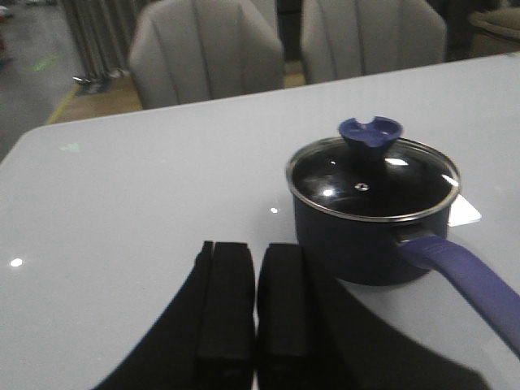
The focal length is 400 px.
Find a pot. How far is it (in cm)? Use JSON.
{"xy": [392, 239], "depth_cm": 34.5}
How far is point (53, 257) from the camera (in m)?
0.483
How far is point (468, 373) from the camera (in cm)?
6.5
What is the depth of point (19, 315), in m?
0.408
